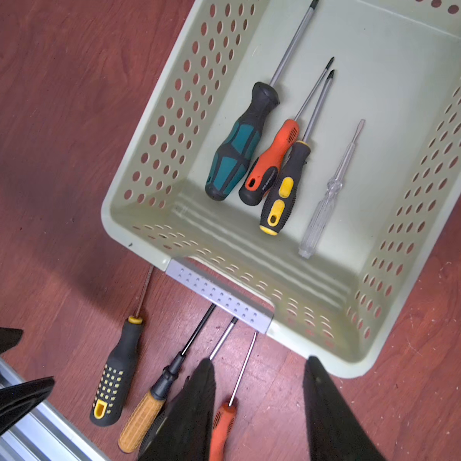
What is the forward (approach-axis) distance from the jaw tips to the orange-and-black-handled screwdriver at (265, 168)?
It's 170 mm.
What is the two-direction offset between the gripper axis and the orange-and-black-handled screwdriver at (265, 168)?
Go 3 mm left and 28 mm up.
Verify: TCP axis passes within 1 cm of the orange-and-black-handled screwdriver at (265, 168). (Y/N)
N
